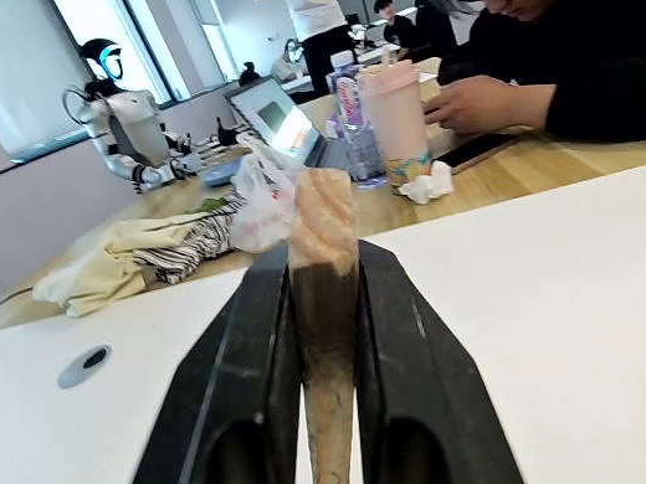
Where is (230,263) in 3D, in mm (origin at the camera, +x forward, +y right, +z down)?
(604, -149, 35)

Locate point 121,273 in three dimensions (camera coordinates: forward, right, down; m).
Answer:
(0.566, -0.304, 0.048)

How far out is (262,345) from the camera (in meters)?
0.061

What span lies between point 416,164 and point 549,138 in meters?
0.205

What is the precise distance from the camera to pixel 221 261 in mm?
621

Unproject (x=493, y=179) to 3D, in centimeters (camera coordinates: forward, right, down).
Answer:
(52.4, 23.6, -8.7)

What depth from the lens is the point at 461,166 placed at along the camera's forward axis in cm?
57.9

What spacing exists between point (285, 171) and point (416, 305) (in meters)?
0.554

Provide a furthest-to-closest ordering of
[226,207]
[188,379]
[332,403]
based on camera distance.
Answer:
[226,207] > [332,403] > [188,379]

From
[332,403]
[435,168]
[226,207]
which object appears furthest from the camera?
[226,207]

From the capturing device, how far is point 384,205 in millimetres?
579

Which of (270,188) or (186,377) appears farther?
(270,188)

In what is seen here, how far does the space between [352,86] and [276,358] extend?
1.954 ft

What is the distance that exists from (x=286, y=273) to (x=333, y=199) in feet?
0.063

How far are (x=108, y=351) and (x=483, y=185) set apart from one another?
0.532 meters

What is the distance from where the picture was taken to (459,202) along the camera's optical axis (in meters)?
0.506

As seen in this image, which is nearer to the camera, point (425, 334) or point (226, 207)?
point (425, 334)

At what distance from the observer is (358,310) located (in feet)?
0.240

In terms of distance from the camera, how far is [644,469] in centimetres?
18.6

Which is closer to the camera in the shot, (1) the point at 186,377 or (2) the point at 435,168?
(1) the point at 186,377

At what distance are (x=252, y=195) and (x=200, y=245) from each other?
0.468 ft

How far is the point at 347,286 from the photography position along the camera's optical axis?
0.071 meters

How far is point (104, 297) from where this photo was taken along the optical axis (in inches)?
22.10
